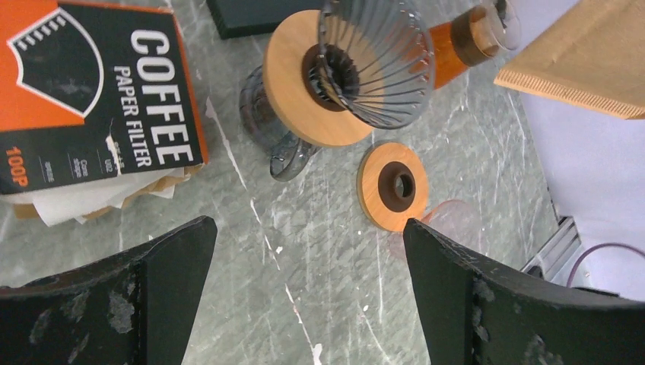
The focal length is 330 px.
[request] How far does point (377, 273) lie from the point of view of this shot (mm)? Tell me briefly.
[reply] The camera sees point (377, 273) at a depth of 428 millimetres.
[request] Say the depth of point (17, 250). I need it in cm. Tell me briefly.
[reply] Measured from the camera, point (17, 250) is 25 centimetres away.
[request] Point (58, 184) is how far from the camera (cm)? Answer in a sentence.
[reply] Relative to the camera, point (58, 184) sits at a depth of 22 centimetres.
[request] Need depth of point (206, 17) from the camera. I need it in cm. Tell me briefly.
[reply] Measured from the camera, point (206, 17) is 34 centimetres away.
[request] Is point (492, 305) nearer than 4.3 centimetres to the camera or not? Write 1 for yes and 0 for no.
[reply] 0
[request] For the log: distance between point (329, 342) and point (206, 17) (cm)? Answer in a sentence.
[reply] The direct distance between point (329, 342) and point (206, 17) works out to 38 centimetres.
